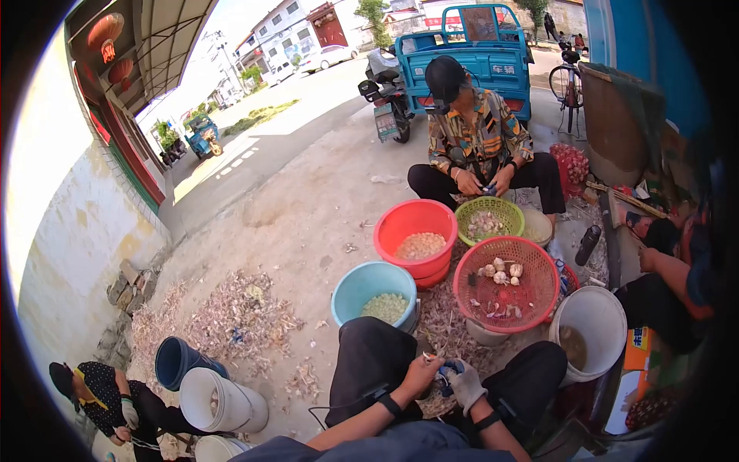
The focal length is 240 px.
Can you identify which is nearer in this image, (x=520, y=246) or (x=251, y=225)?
(x=520, y=246)

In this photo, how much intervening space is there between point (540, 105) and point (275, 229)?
2683 mm

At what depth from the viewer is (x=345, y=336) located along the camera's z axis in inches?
21.11

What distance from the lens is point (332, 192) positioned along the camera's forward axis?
1.858 meters

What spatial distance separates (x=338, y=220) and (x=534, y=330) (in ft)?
4.339

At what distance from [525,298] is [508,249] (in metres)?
0.191

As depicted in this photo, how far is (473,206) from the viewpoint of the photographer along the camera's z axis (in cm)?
103.1

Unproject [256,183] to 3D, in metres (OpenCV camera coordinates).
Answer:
(-1.218, -0.396, 2.437)

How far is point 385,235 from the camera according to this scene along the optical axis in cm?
108.9

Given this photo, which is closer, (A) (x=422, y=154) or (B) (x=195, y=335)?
(B) (x=195, y=335)

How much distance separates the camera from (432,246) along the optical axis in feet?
3.563

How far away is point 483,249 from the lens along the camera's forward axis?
76.2 centimetres

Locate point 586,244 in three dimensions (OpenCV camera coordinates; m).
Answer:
(1.001, 0.114, 0.712)

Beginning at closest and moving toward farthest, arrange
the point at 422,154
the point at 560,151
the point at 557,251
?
1. the point at 557,251
2. the point at 560,151
3. the point at 422,154

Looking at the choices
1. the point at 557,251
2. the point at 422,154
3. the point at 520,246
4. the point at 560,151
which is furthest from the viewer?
the point at 422,154

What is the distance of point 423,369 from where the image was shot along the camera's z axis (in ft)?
1.518

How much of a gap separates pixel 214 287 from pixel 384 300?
1346mm

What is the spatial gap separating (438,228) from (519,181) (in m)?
0.450

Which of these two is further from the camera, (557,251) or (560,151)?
(560,151)

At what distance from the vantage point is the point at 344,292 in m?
0.905

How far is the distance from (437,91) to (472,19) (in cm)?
172.5

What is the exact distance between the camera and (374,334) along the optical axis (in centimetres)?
52.0

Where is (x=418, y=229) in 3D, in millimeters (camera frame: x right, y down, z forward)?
(263, 51, 1153)
